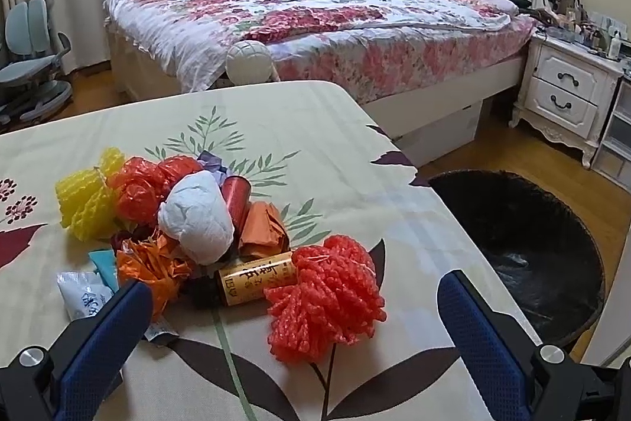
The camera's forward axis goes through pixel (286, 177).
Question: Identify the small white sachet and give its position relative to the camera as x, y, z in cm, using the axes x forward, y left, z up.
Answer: (18.8, 12.8, -7.2)

